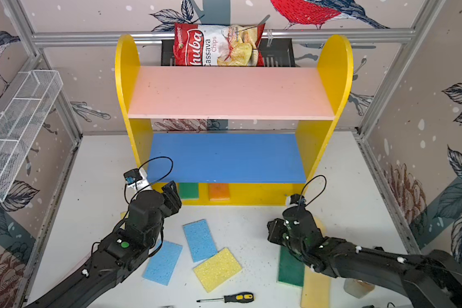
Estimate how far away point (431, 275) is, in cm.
48.9
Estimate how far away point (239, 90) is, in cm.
76.9
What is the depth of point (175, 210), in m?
0.726
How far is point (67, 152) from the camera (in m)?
1.224
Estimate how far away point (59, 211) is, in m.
1.019
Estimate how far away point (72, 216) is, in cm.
99.2
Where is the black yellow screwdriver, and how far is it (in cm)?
(241, 297), 81.0 cm
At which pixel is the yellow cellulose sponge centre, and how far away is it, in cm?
(218, 268), 87.0 cm
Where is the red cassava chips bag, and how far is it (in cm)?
(196, 45), 88.3 cm
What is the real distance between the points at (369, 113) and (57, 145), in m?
1.226
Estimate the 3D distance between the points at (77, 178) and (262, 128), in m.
0.756
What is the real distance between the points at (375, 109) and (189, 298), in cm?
97.3
